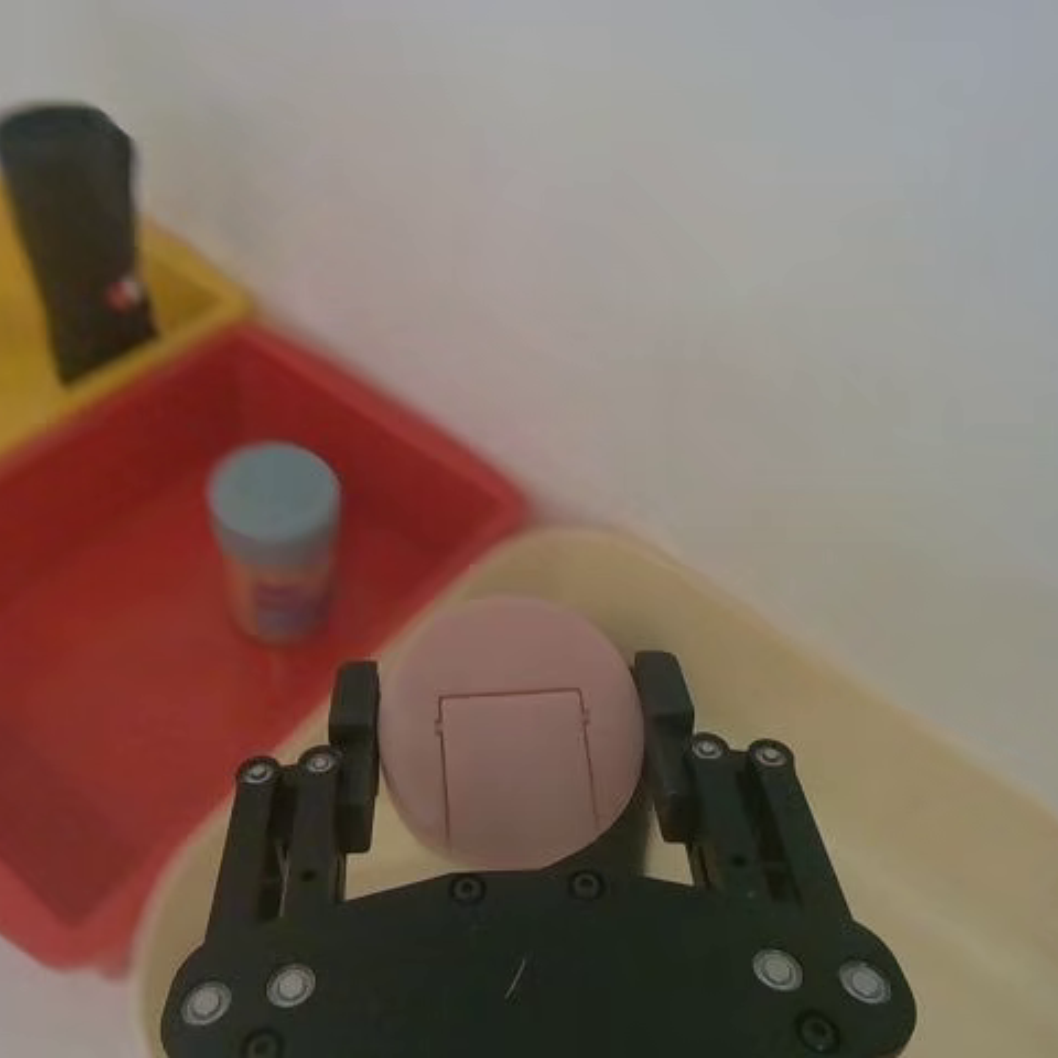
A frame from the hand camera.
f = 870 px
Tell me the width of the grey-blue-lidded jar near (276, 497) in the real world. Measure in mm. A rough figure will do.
The grey-blue-lidded jar near (276, 497) is roughly 44 millimetres across.
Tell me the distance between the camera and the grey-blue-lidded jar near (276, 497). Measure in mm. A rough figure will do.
The grey-blue-lidded jar near (276, 497) lies at roughly 332 millimetres from the camera.
